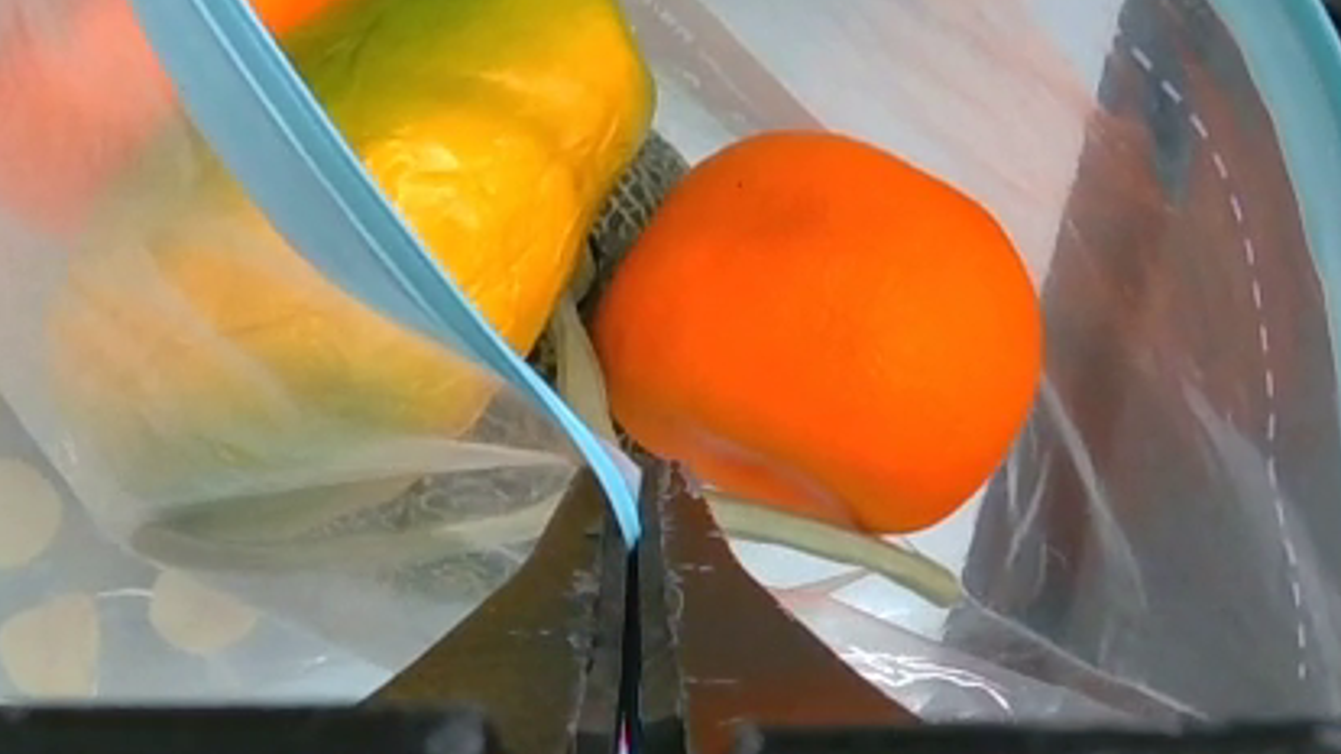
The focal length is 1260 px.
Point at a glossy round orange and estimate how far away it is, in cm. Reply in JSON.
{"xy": [821, 318], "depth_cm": 22.7}
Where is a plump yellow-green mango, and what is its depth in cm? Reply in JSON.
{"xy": [484, 79], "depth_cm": 22.1}
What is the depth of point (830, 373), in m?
0.226
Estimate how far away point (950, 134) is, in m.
0.395
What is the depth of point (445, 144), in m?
0.211
